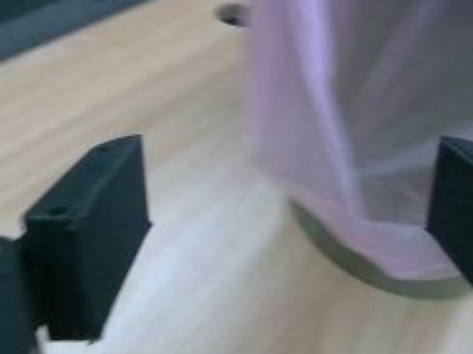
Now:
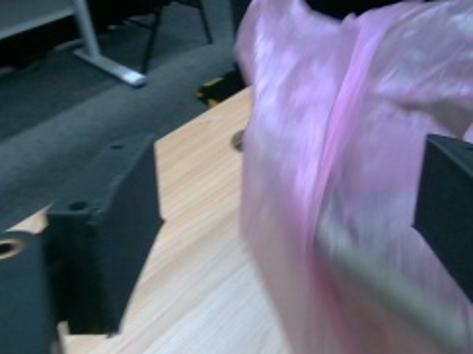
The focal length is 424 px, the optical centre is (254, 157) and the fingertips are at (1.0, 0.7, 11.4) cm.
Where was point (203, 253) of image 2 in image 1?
[188, 107]
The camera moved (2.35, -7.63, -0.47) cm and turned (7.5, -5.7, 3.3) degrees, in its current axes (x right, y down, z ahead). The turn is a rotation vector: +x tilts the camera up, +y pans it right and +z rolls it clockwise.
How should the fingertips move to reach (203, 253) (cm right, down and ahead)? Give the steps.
In image 1: (188, 107)
Lens distortion: small
With the camera's turn undone = (188, 107) rotated by (-7.5, 5.7, -3.3) degrees = (230, 166)
Parallax in y = 166 - 253 = -87 px
Pixels from centre = 166 - 157 = 9 px
Depth = (focal length * move down - pixels from centre * move ahead) / parallax = (424 * (-7.63) - 9 * (-0.47)) / (-87) = (-3235.12 - (-4.23)) / (-87) = -3230.89 / (-87) = 37.1 cm
Right of the camera = (x - centre x) * depth / focal length = (203 - 254) * 37.1 / 424 = -4.5 cm
Down from the camera = (y - centre y) * depth / focal length = (253 - 157) * 37.1 / 424 = 8.4 cm
Offset = (right, down, depth) - fingertips = (-4.5, 8.4, 37.1) - (1.0, 0.7, 11.4) = (-5.5, 7.7, 25.7) cm
If I closed now, would that point be between the fingertips? no
